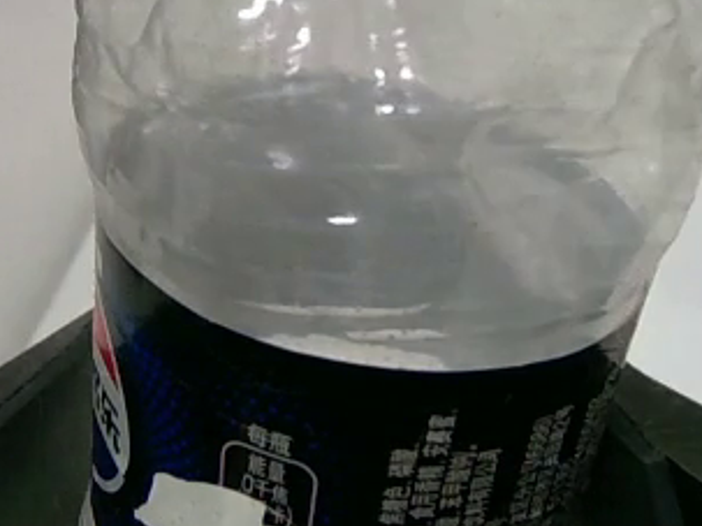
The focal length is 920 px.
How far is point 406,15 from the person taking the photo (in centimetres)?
8.5

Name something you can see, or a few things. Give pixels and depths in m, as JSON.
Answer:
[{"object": "dark blue label", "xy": [383, 508], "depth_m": 0.084}]

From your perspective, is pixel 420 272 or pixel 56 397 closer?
pixel 420 272

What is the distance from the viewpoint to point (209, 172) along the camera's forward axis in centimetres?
8.1

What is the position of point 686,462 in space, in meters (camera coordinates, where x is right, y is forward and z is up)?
(0.030, 0.082, -0.017)

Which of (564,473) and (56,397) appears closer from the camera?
(564,473)

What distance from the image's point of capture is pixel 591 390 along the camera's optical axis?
0.09m

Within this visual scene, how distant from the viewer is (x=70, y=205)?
0.83 metres

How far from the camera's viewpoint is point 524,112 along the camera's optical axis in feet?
0.28

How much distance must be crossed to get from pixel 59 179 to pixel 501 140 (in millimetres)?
791

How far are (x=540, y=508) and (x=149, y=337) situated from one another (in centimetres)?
4.2

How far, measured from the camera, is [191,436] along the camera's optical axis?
0.09 meters

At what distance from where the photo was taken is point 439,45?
0.09 metres

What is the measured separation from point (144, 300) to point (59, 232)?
78.9cm

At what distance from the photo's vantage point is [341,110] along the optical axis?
8.2cm

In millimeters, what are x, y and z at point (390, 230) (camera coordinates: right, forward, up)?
(3, 80, 3)
